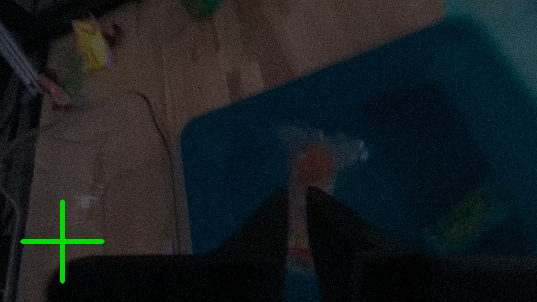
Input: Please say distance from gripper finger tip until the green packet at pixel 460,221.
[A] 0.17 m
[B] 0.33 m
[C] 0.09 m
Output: A
